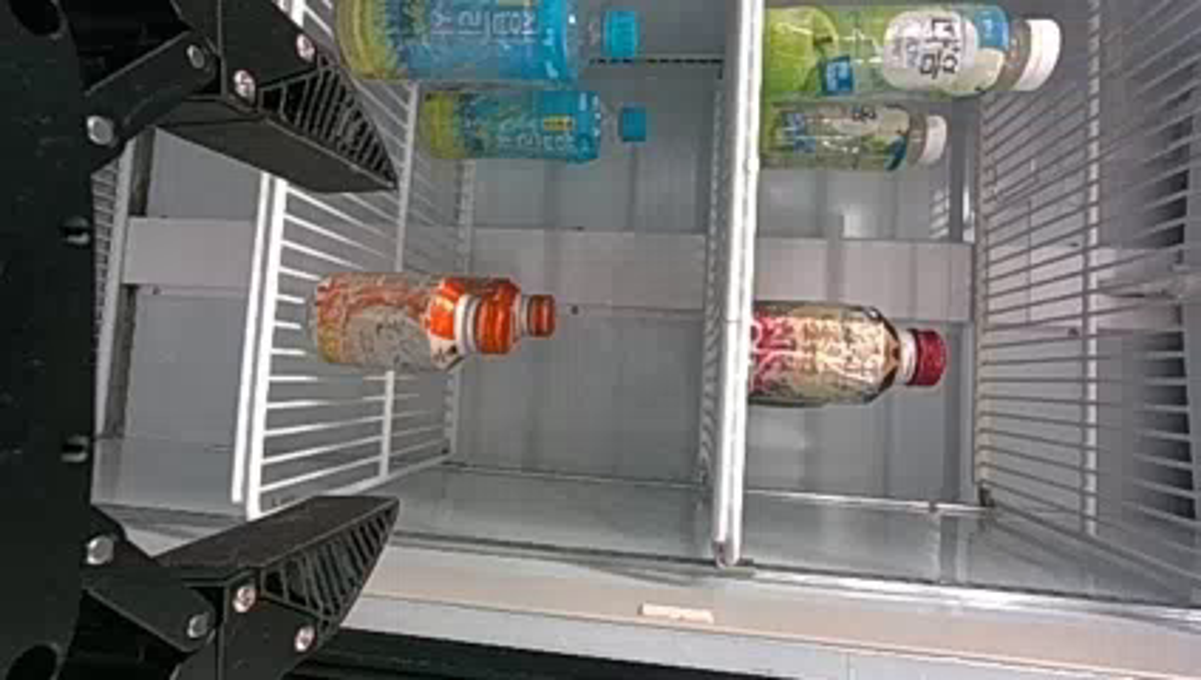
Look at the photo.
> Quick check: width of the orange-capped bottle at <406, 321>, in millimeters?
Around 62 mm, I'd say.
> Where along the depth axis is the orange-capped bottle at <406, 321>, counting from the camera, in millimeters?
397 mm.
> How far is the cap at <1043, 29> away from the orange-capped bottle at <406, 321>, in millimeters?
Roughly 425 mm in a straight line.
